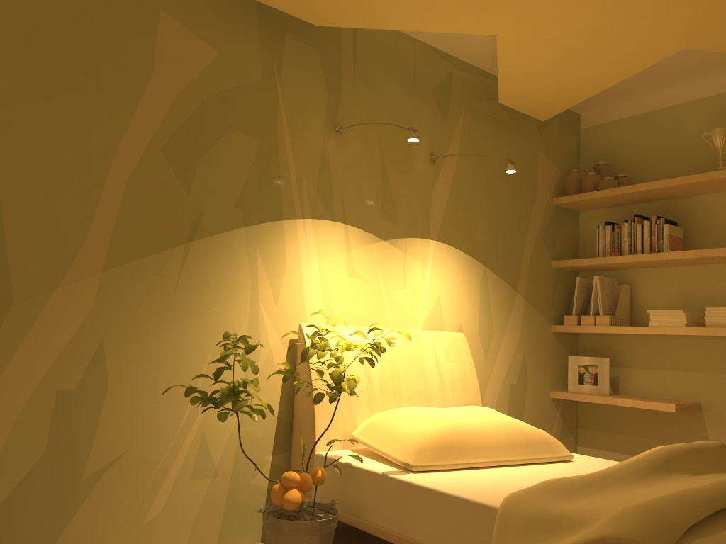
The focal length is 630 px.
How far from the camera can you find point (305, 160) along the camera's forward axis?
110 inches

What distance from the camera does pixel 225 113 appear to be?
255 centimetres

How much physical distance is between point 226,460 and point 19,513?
28.6 inches

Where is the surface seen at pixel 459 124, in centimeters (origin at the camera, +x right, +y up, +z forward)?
(53, 81, 344)

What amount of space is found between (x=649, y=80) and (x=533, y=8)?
154 cm

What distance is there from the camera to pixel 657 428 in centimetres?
361

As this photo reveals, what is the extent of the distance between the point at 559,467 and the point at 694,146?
222 cm

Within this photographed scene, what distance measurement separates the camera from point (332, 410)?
2.57m

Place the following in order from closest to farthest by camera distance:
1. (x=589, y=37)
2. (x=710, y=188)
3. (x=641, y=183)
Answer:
(x=589, y=37)
(x=710, y=188)
(x=641, y=183)

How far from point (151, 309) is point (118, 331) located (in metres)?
0.14

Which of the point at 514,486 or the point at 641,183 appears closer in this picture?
the point at 514,486

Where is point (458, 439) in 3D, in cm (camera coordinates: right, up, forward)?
(35, -62, 232)

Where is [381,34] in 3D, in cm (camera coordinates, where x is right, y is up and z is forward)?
(9, 118, 311)

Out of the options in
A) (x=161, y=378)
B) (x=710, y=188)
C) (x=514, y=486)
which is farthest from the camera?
(x=710, y=188)

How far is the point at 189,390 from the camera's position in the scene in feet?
6.09

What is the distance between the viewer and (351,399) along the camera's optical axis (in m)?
2.64

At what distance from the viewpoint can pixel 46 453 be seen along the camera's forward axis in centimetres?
207

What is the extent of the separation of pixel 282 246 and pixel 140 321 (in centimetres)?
68

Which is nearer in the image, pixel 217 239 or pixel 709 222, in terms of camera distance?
pixel 217 239

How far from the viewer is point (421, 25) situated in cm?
263

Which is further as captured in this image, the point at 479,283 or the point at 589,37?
the point at 479,283

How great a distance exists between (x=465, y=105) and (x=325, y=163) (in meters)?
1.06

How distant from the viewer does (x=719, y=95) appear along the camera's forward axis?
353 centimetres
